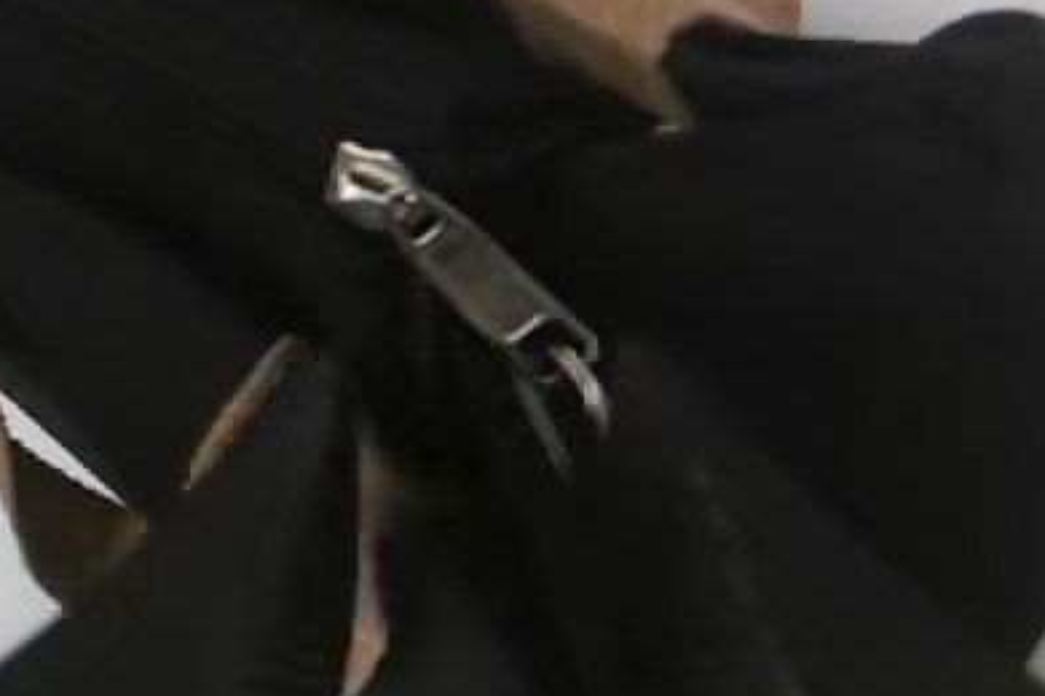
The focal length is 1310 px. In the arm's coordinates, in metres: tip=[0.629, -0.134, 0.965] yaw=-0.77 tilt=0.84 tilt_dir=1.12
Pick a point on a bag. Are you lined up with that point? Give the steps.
Bag: pixel (641, 609)
Spot straight below the gripper: (746, 579)
Gap right in the picture ≈ 0.016 m (measured in the arm's xy plane; from this camera angle, the point appears left of the landing spot)
Gap up in the picture ≈ -0.014 m
Picture right, in the arm's axes = (cos(yaw), sin(yaw)) = (cos(-0.77), sin(-0.77)) = (0.718, -0.696)
Picture up, in the arm's axes = (-sin(yaw), cos(yaw)) = (0.696, 0.718)
Move = gap right × picture right + gap up × picture up = 0.016 × (0.718, -0.696) + (-0.014) × (0.696, 0.718) = (0.002, -0.021) m
Goal = tip + move = (0.629, -0.134) + (0.002, -0.021) = (0.631, -0.155) m
Distance to move = √(0.002² + (-0.021)²) = 0.021 m
Lined up (within 0.02 m)? 0.021 ≥ 0.02, so no
